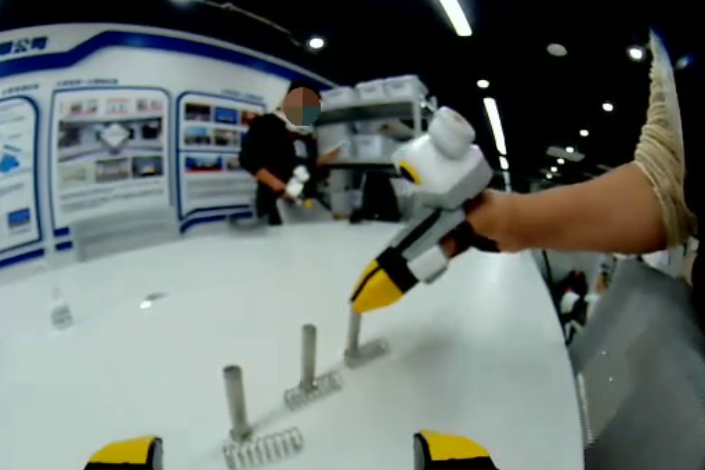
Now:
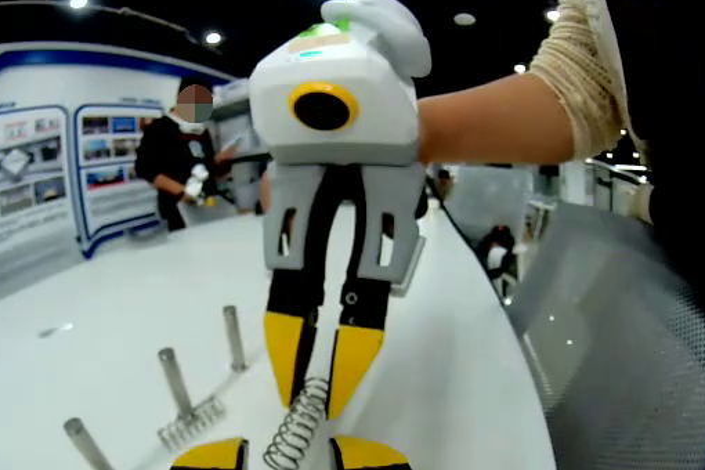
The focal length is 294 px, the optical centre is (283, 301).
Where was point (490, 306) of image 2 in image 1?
[556, 344]
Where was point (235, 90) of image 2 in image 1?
[337, 97]
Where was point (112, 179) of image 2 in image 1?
[210, 165]
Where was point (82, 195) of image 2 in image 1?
[179, 176]
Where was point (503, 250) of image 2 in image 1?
[576, 296]
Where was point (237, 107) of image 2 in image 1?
[338, 114]
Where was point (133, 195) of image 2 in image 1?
[229, 184]
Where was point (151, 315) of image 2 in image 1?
[263, 299]
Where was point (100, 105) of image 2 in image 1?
[203, 94]
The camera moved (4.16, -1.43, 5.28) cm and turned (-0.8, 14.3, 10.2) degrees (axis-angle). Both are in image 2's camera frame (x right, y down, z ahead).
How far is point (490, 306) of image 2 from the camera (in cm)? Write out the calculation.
Match in image 1: (556, 344)
Lens distortion: too large to triangulate
Estimated depth ≈ 31.3 cm
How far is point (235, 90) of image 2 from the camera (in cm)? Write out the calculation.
Match in image 1: (337, 97)
Lens distortion: too large to triangulate
Estimated depth ≈ 210.5 cm
